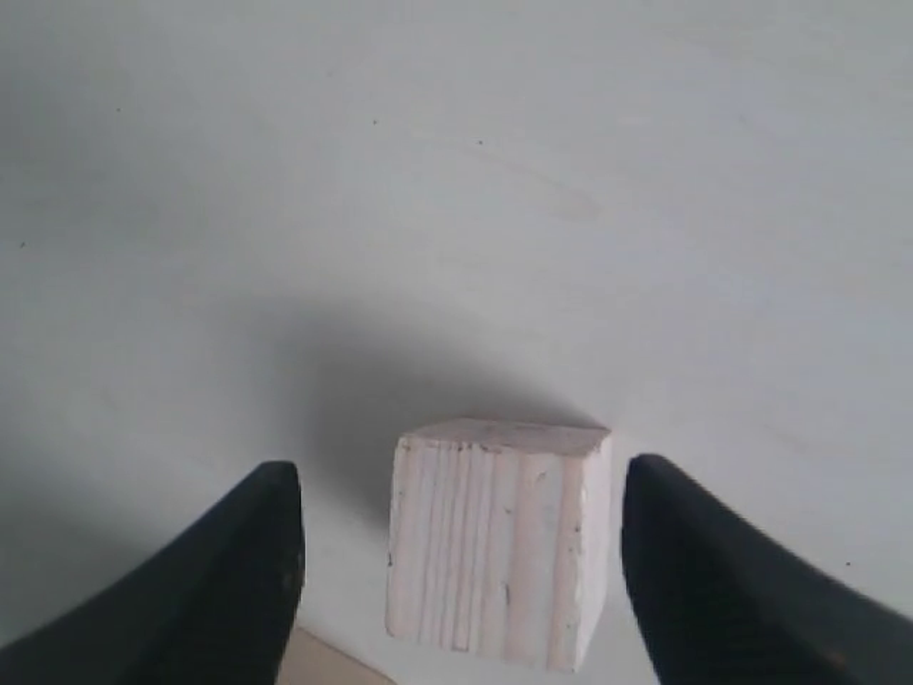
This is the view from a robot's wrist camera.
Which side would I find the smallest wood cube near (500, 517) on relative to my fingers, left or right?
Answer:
right
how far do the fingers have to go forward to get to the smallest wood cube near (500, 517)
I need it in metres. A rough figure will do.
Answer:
about 0.04 metres
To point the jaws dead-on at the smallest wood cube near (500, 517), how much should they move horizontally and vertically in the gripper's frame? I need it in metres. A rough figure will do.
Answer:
0.01 metres right / 0.03 metres down
